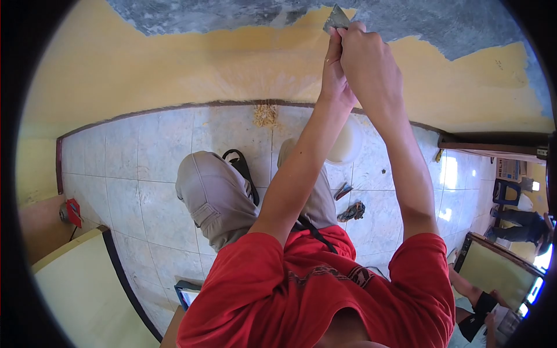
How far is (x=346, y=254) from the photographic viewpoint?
0.485m

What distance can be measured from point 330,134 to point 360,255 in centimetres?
91.1

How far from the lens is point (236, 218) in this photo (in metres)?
0.353

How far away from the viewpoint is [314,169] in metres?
0.314

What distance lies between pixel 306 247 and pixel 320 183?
209mm

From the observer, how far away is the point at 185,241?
84.2cm

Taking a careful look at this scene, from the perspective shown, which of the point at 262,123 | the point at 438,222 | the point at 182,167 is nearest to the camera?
the point at 182,167

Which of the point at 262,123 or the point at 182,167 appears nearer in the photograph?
the point at 182,167

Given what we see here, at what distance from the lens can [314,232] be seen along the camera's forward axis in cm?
50.3

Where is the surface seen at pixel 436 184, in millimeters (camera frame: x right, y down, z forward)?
(1036, 62, 929)

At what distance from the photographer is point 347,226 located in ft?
2.910

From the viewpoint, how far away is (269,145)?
0.807 m

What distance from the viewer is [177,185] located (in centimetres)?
31.5

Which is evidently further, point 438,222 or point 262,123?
point 438,222

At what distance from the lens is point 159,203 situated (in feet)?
2.694

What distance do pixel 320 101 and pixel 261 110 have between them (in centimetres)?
55.6

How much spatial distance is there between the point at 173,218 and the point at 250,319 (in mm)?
914

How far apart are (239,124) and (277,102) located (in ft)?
0.693

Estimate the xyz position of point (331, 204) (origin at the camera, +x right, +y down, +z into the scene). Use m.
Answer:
(0.141, 0.097, 0.569)

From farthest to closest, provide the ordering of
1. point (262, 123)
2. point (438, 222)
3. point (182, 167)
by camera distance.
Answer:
point (438, 222)
point (262, 123)
point (182, 167)

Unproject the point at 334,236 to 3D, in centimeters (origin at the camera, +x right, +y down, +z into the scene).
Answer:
(14.1, 18.8, 51.5)

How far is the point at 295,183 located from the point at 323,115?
0.128 m
